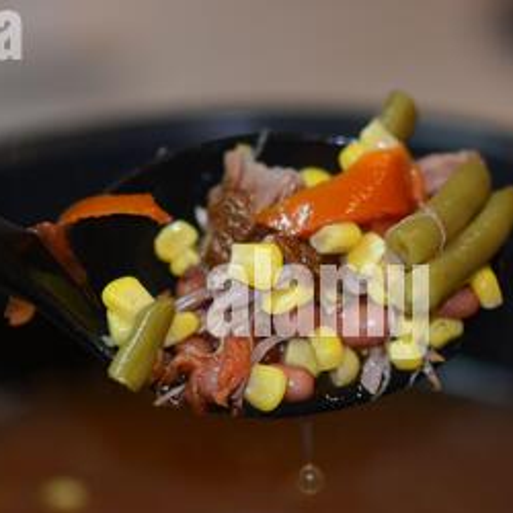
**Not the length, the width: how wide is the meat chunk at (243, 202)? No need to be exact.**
Just about 19 mm.

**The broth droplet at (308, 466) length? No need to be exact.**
Roughly 18 mm.

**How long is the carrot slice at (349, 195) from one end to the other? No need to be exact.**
close to 34 mm

